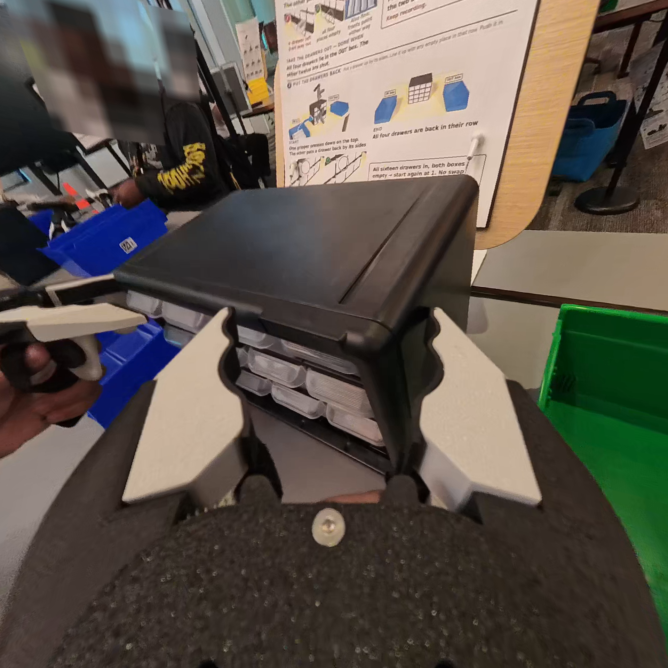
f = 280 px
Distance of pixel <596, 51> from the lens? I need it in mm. 3037 millimeters
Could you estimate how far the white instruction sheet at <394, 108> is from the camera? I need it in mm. 305 millimeters
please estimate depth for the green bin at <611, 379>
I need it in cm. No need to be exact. 25 centimeters
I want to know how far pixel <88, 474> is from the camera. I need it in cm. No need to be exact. 6 centimeters
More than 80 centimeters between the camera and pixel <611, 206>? yes
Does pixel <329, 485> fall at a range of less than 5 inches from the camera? no
